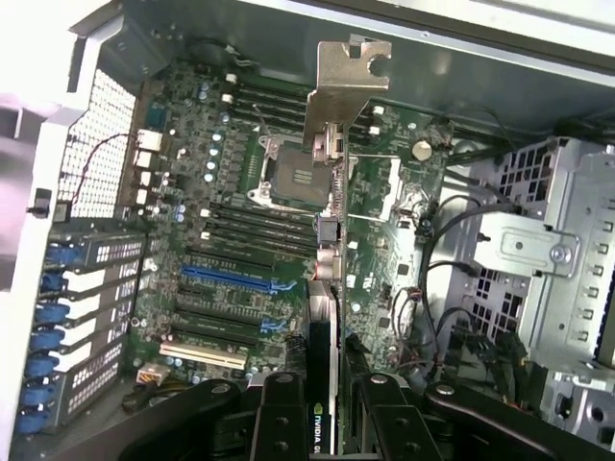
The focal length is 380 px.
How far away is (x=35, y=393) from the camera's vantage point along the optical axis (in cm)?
26.4

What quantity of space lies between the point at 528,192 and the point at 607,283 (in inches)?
3.89

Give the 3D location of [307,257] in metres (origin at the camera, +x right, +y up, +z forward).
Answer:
(0.001, -0.023, 0.386)

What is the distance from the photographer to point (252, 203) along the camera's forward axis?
1.259 ft

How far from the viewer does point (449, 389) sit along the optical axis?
0.099 m

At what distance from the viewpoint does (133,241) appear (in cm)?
35.2

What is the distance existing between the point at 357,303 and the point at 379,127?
0.180 meters

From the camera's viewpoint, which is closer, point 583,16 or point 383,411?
point 383,411

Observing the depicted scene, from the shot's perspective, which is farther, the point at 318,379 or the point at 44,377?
the point at 44,377

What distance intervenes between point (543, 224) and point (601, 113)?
0.097 metres

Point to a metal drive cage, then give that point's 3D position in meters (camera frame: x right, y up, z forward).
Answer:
(547, 250), at (0.201, -0.013, 0.313)

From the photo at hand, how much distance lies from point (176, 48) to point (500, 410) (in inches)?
14.19

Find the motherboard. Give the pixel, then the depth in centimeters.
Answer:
[232, 193], 38.3 centimeters

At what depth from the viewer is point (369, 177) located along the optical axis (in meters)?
0.386

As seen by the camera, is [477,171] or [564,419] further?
[477,171]

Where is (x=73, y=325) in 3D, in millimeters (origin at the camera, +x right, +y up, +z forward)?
(-174, -67, 279)

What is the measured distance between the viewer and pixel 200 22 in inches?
11.32

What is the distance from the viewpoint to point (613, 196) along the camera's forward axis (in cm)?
31.4

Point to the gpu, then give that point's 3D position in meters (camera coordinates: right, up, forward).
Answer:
(331, 316), at (0.009, -0.030, 0.140)

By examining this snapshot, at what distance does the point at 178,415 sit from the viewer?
0.086m
